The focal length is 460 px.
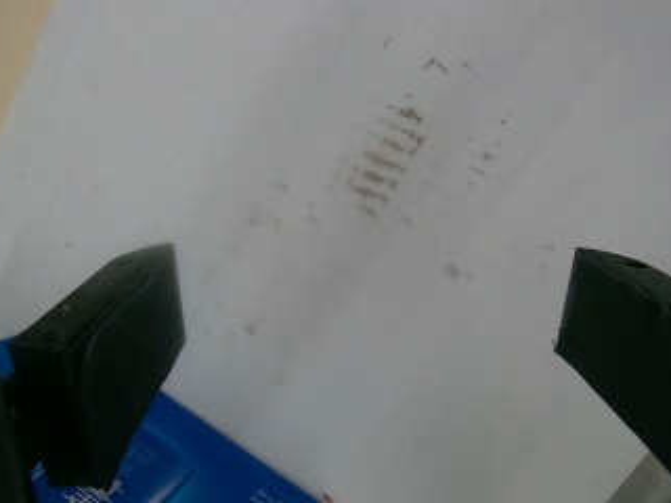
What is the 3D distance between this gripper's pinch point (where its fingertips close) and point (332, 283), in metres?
0.194

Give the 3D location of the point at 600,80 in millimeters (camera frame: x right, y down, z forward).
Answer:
(155, -100, 268)

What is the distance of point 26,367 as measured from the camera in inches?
2.42

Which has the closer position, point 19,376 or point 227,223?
point 19,376

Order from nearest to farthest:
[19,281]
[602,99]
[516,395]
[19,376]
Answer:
[19,376] < [602,99] < [516,395] < [19,281]

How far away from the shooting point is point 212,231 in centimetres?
31.6

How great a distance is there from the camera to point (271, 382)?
321 millimetres

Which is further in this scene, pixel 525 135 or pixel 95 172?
pixel 95 172

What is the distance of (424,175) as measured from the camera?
0.290 meters

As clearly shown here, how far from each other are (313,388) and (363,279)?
85 mm

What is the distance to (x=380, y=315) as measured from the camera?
11.95 inches

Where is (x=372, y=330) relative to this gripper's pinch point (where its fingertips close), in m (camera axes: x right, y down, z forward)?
(0.017, 0.045, 0.192)

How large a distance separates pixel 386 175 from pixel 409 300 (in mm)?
83

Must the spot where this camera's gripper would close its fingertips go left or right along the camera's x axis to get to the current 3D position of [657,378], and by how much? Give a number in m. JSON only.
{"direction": "right", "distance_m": 0.044}

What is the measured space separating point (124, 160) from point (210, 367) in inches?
6.36

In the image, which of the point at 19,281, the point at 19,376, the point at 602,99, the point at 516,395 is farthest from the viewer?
the point at 19,281

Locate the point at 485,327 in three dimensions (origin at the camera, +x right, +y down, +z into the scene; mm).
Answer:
(96, 49, 294)

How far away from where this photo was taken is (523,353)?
292mm

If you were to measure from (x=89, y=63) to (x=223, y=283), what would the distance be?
0.604 feet

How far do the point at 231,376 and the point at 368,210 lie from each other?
6.02 inches

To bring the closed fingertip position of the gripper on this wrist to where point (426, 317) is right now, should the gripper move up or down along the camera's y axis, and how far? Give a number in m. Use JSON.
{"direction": "down", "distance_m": 0.036}

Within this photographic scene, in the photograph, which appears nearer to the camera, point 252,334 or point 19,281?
point 252,334

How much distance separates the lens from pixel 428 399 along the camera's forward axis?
0.305 metres

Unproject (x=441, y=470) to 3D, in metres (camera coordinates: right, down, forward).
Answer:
(0.072, 0.149, 0.309)

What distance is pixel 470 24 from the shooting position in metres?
0.276

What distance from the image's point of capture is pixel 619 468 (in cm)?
29.1

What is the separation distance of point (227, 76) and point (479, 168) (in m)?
0.176
